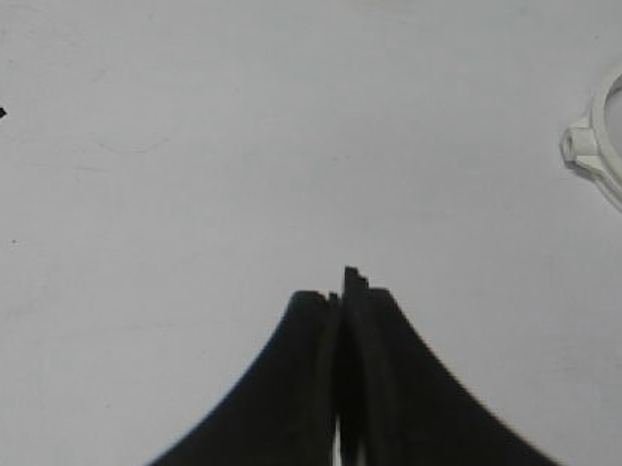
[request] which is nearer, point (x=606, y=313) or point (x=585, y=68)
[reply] Point (x=606, y=313).
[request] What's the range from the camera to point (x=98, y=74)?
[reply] 0.401 m.
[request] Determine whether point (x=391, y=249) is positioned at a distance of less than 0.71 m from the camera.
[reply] Yes.
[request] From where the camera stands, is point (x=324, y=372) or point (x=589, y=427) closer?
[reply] Point (x=324, y=372).
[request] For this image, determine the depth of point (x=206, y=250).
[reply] 0.351 m.
